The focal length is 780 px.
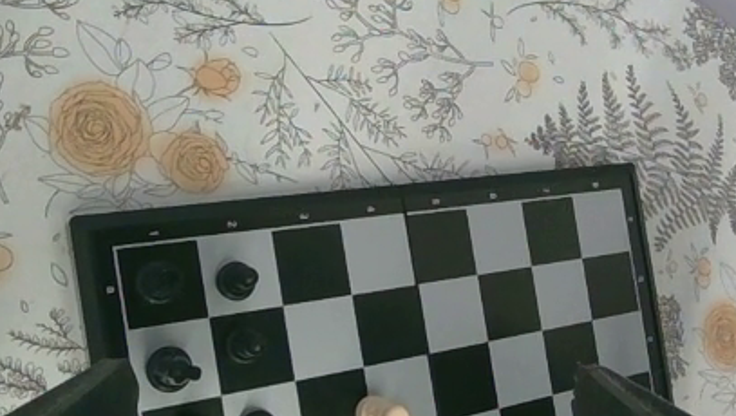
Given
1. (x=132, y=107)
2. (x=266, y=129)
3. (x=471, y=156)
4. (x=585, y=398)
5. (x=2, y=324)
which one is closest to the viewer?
(x=585, y=398)

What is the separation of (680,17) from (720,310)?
174 mm

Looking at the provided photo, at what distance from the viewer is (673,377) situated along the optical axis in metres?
0.42

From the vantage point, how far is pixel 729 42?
485mm

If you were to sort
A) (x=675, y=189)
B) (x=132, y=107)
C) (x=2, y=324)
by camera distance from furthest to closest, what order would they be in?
(x=675, y=189) → (x=132, y=107) → (x=2, y=324)

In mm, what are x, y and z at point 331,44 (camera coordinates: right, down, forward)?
(-17, -75, 370)

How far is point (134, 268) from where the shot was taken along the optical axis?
30.0 centimetres

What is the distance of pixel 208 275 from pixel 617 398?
0.709ft

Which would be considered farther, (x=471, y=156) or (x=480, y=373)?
(x=471, y=156)

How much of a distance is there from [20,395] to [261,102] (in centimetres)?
15.7

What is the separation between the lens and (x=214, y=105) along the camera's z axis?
342mm

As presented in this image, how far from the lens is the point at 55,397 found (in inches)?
4.69

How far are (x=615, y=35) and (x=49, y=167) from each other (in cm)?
30.9

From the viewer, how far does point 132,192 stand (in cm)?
32.0

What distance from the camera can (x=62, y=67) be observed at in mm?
318

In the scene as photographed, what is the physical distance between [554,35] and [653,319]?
0.16 meters

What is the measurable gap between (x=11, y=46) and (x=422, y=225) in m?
0.18

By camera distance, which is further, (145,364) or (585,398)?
(145,364)

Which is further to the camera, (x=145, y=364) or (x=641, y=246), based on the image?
(x=641, y=246)

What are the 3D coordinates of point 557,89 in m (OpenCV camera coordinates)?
(0.101, -0.062, 0.422)

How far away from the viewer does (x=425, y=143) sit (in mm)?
383

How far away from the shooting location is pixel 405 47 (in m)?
0.39

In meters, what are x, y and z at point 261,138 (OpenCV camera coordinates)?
(-0.047, -0.030, 0.348)
